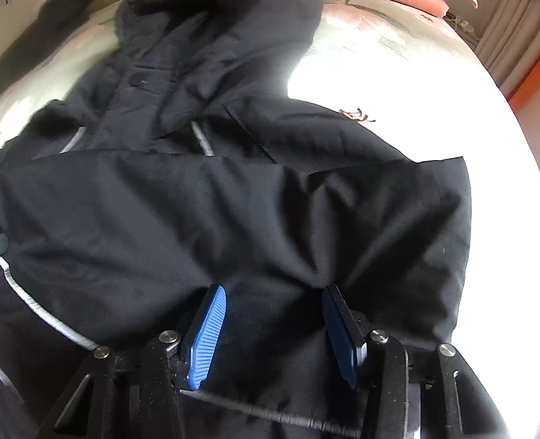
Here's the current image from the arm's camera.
**Question:** Please report the distance between the lens and the surface at (353,188). Give it in m. Digits only.
**Answer:** 0.123

**Question:** How far back from the lens is the surface at (282,303) (m)? Digits only.
**Answer:** 0.116

**Question:** camera to the surface at (259,361) distance pls
Give it in m. Digits only.
**Answer:** 0.100

